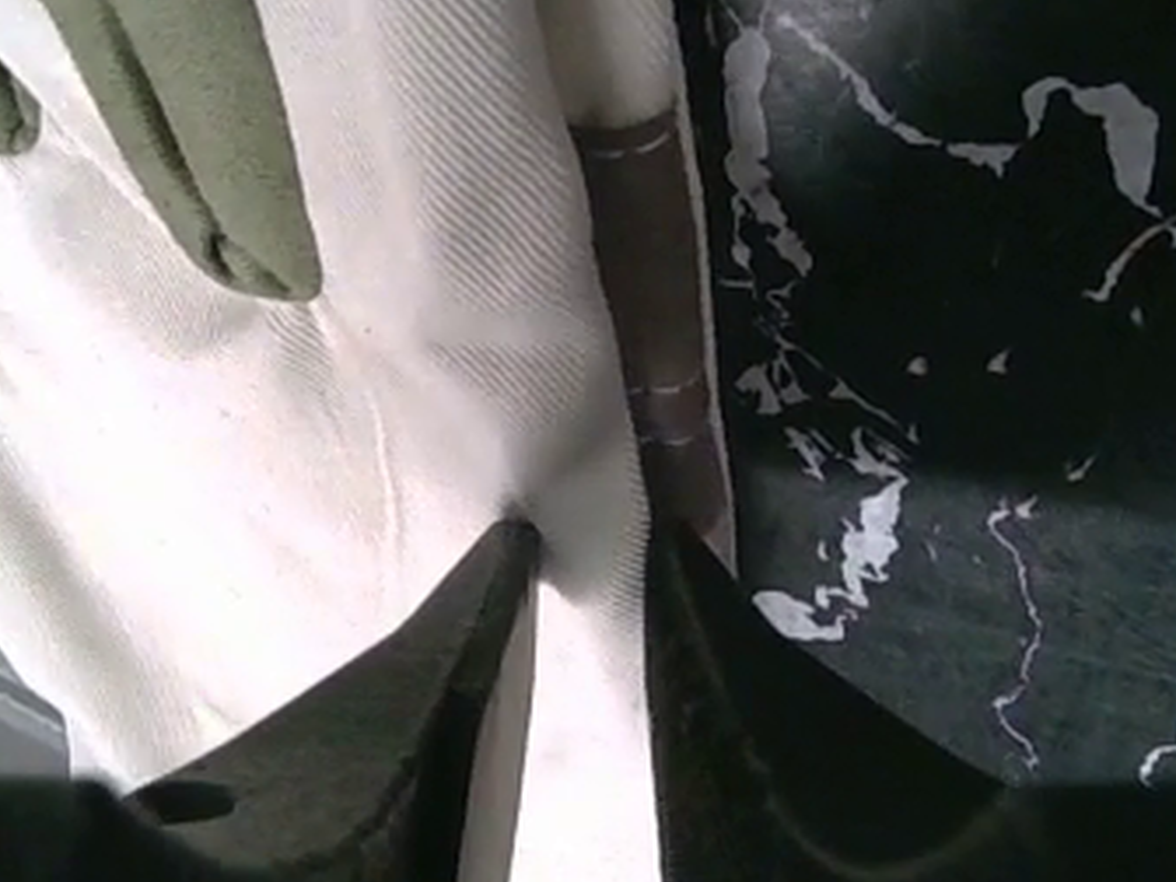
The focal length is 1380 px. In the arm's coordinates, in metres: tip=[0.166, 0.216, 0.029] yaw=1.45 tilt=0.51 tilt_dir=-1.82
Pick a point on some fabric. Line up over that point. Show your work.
Fabric: pixel (180, 484)
Spot straight below the gripper: (592, 549)
Error right in the image ~ -0.056 m
Error up in the image ~ -0.015 m (measured parallel to the ground, though from here the point appears above the landing spot)
Image right, in the arm's axes = (cos(yaw), sin(yaw)) = (cos(1.45), sin(1.45)) = (0.121, 0.993)
Image up, in the arm's axes = (-sin(yaw), cos(yaw)) = (-0.993, 0.121)
Move = error right * image right + error up * image up = -0.056 * (0.121, 0.993) + (-0.015) * (-0.993, 0.121) = (0.008, -0.057) m
New position = tip + move = (0.166, 0.216) + (0.008, -0.057) = (0.174, 0.159) m
Length of the move = sqrt(0.008**2 + (-0.057)**2) = 0.058 m
Already lined up (within 0.02 m)? 0.058 >= 0.02, so no
